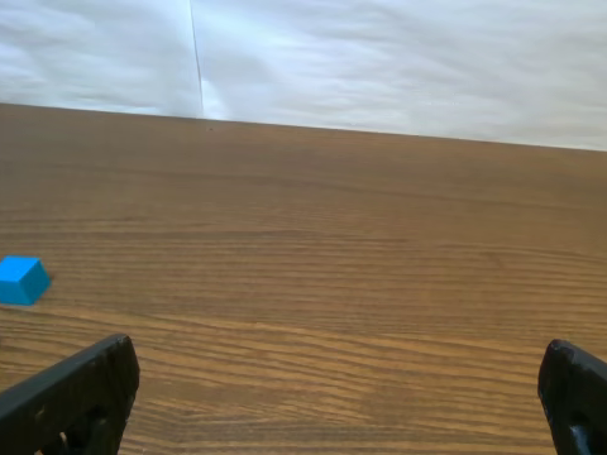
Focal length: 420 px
Question: If a hook dragged the blue cube at (18, 282) horizontally until it lined up with the picture's centre, would it move right or left?
Answer: Right

Question: To shove the blue cube at (18, 282) toward the middle of the image, which side of it do you press on, left or right?
Answer: Left

